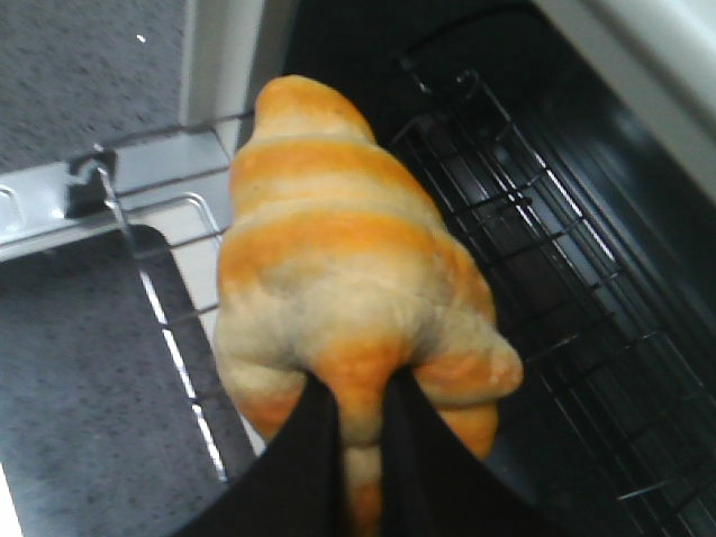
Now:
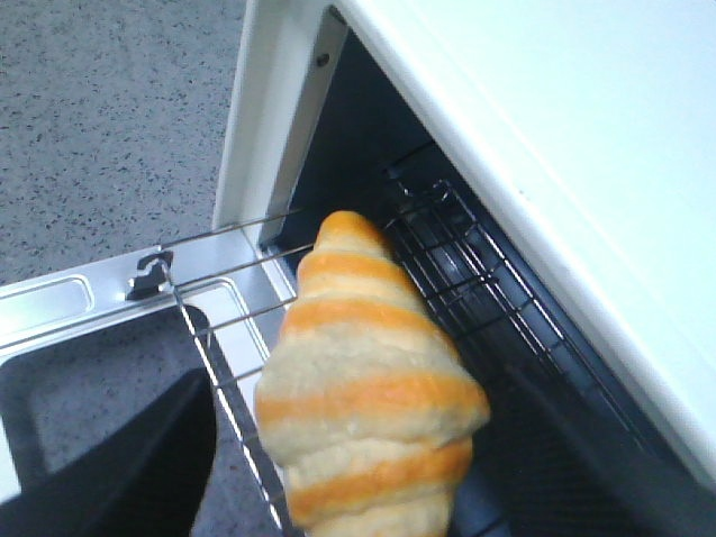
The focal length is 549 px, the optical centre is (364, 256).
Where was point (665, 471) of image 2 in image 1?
on the gripper
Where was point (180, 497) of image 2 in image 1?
on the gripper
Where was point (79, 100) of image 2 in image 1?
out of view
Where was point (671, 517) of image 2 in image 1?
on the gripper
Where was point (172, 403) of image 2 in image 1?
on the gripper
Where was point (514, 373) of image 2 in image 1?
on the gripper
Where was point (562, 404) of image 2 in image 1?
on the gripper
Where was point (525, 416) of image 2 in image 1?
on the gripper
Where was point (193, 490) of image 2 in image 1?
on the gripper
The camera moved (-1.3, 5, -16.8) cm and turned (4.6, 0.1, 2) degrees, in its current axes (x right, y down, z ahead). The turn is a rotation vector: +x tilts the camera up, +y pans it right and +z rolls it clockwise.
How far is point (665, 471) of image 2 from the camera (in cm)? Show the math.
In image 1: it moves with the camera, so can't triangulate
Depth: about 8.2 cm
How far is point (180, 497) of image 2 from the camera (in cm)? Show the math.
In image 1: it moves with the camera, so can't triangulate
Depth: about 9.3 cm
